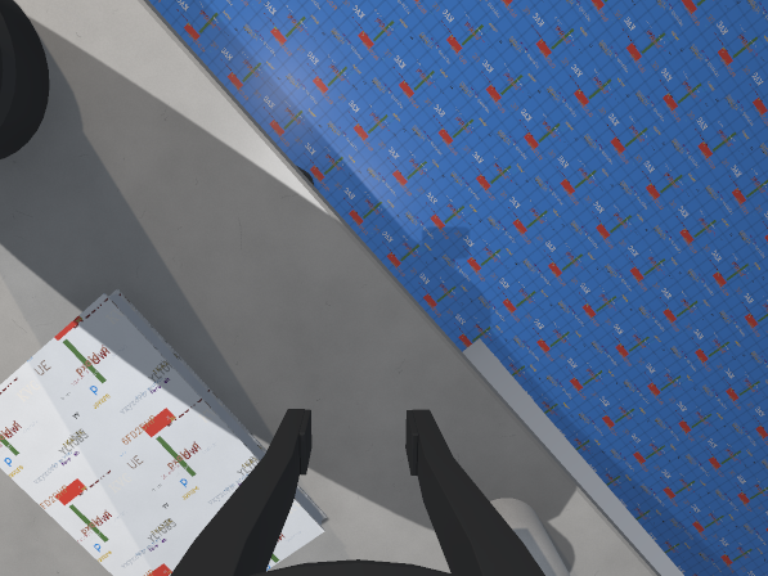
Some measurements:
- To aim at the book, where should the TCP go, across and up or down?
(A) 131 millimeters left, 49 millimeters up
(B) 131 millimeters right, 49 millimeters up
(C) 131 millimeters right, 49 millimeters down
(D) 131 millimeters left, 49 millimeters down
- (D)
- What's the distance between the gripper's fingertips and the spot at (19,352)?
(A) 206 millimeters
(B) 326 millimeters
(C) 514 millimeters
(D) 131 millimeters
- (A)
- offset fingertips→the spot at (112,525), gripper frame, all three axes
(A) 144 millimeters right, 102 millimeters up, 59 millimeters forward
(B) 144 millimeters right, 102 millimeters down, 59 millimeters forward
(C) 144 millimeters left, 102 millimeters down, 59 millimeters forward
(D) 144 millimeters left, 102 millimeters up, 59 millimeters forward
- (C)
